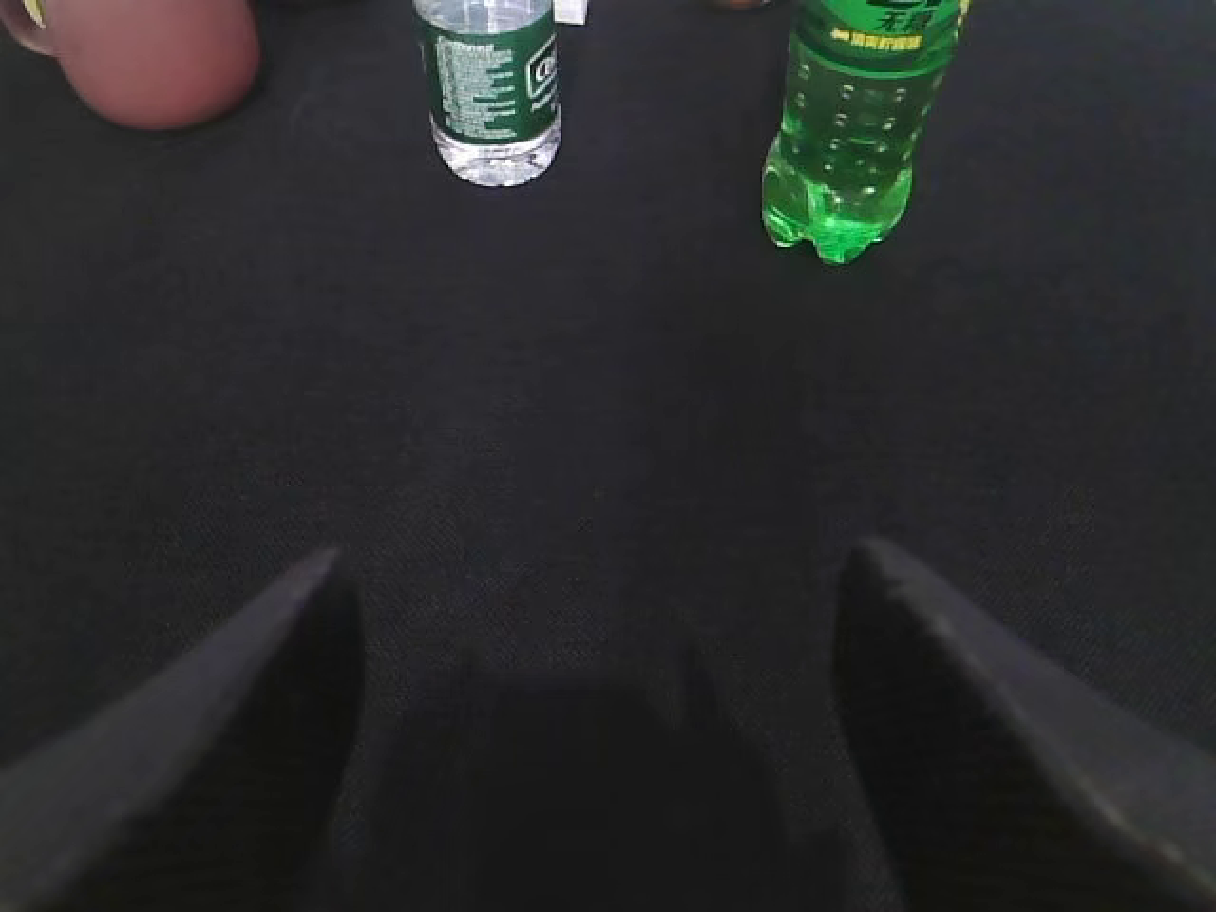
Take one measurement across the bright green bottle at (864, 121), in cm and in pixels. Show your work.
Real size ≈ 4.6 cm
Endpoints: (784, 96), (920, 139)
Size in the image = √((920 - 784)² + (139 - 96)²) = 143 px
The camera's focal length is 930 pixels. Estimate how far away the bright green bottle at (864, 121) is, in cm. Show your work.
Distance from the camera = focal length × real size / size in the image = 930 × 4.6 / 143 = 29.9 cm
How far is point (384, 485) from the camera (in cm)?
28.5
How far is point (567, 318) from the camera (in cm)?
32.3
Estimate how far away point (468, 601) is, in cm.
26.3
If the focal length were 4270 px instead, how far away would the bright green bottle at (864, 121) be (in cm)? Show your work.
Distance from the camera = focal length × real size / size in the image = 4270 × 4.6 / 143 = 137.4 cm
